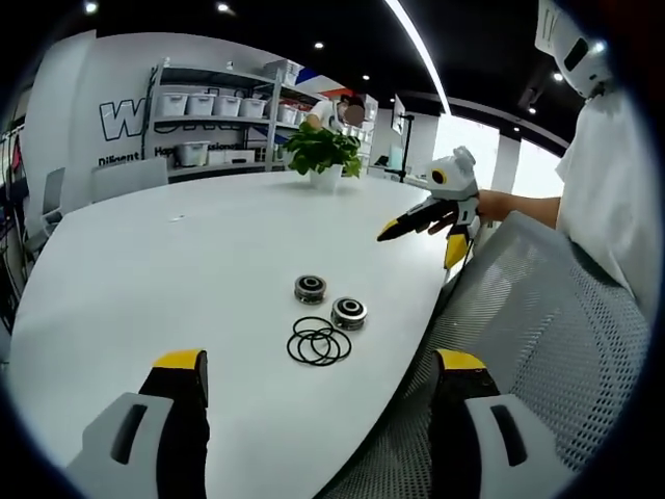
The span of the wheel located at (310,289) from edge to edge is 4.0 cm.
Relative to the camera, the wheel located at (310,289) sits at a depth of 27.4 cm.
